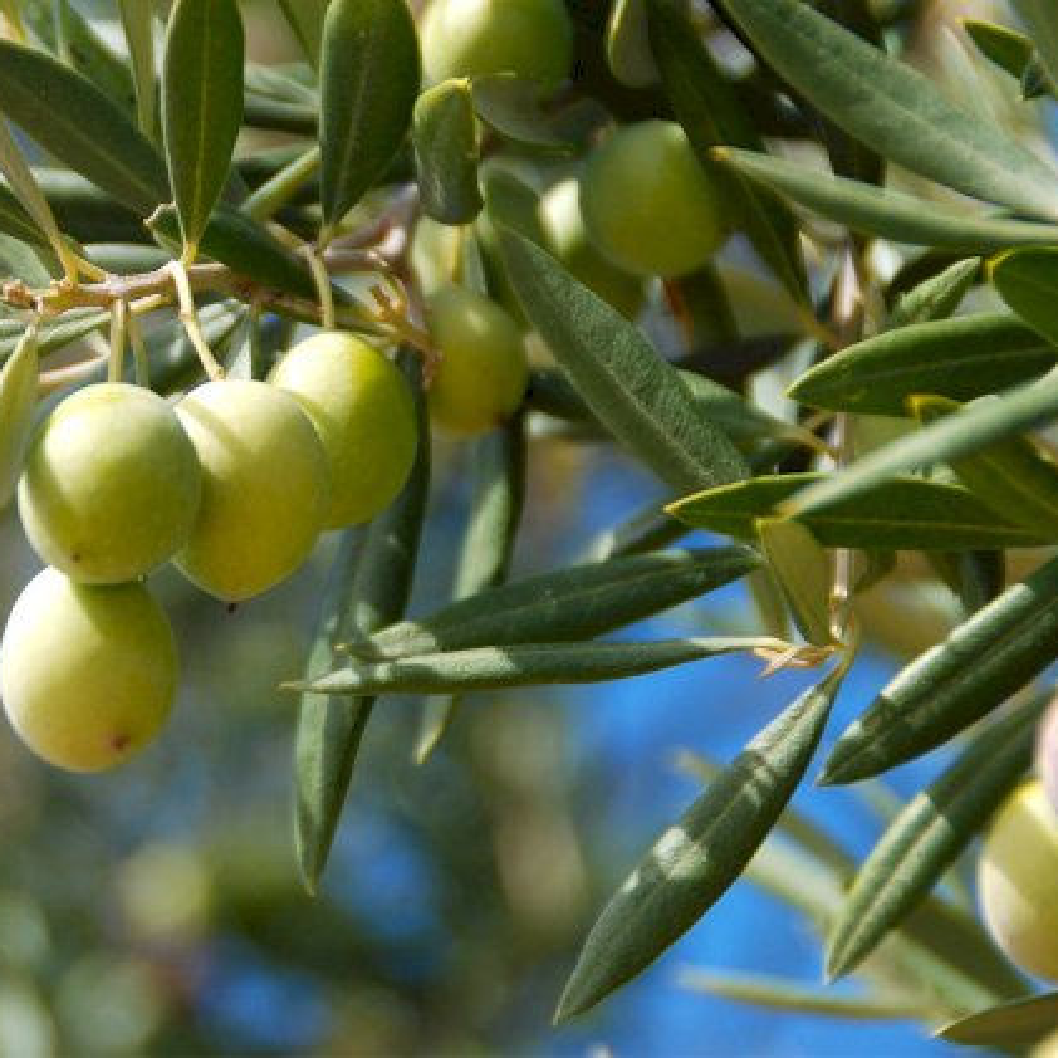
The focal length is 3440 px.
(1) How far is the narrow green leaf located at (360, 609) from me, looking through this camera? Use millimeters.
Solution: 392 millimeters
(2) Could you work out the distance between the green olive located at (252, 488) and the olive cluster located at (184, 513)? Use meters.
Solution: 0.007 meters
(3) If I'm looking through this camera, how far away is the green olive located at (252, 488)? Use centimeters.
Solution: 33.5 centimeters
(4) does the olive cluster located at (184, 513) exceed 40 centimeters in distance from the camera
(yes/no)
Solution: no
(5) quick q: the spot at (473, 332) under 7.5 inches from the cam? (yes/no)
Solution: no
